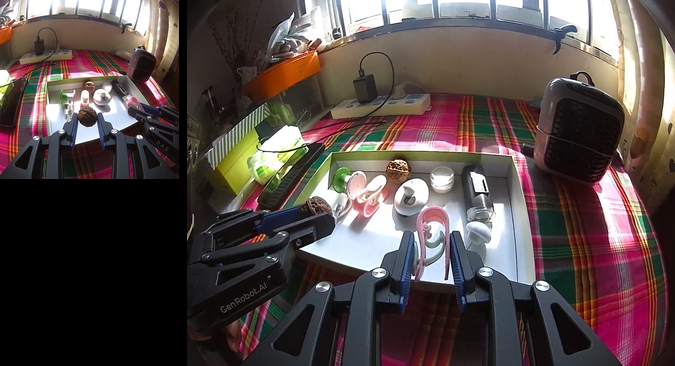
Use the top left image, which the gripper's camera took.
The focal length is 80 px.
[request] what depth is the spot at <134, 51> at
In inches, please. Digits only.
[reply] 10.0
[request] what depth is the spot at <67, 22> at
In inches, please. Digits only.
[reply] 13.2
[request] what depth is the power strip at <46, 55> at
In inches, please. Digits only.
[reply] 12.2
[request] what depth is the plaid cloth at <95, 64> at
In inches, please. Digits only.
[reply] 14.0
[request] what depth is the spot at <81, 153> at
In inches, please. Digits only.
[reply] 4.7
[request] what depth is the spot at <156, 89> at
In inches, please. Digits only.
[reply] 12.4
